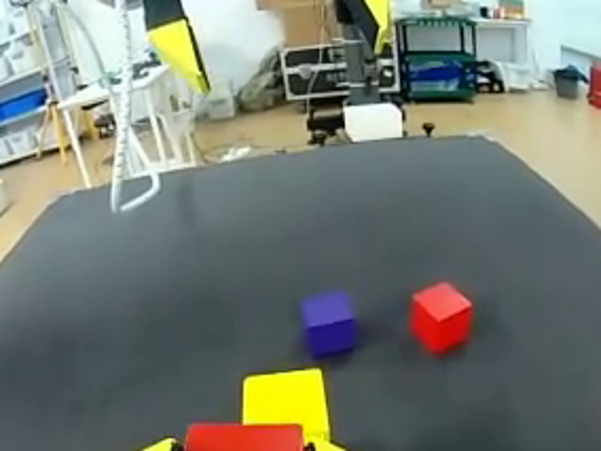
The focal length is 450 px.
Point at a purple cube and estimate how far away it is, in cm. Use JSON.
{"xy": [326, 314], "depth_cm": 28.8}
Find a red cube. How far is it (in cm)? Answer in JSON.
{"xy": [441, 310], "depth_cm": 27.1}
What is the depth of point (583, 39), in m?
3.185
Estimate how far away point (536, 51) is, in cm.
356.6
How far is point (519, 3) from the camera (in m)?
3.282
